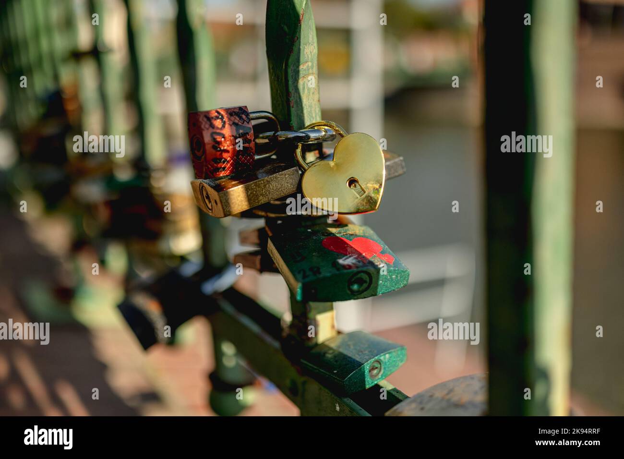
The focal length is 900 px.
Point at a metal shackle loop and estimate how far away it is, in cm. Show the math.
Location: (321, 127)
Opposite edges: (297, 163), (334, 122)
Apparent size = sqrt((334 - 297)^2 + (163 - 122)^2) = 55 px
Real size ≈ 2.5 cm
Distance = focal length * real size / apparent size = 900 * 2.5 / 55 = 40.9 cm
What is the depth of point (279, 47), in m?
0.419
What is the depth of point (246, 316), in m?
0.521
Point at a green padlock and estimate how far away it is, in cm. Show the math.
Location: (336, 261)
Opposite edges: (268, 251), (408, 274)
Apparent size = sqrt((408 - 268)^2 + (274 - 251)^2) = 142 px
Real size ≈ 6.2 cm
Distance = focal length * real size / apparent size = 900 * 6.2 / 142 = 39.3 cm
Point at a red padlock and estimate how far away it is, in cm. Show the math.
Location: (223, 140)
Opposite edges: (193, 165), (268, 112)
Apparent size = sqrt((268 - 193)^2 + (165 - 112)^2) = 92 px
Real size ≈ 4.2 cm
Distance = focal length * real size / apparent size = 900 * 4.2 / 92 = 41.1 cm
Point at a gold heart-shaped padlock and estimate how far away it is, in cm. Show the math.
Location: (345, 174)
Opposite edges: (323, 210), (369, 135)
Apparent size = sqrt((369 - 323)^2 + (210 - 135)^2) = 88 px
Real size ≈ 3.8 cm
Distance = focal length * real size / apparent size = 900 * 3.8 / 88 = 38.9 cm
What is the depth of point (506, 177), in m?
0.308
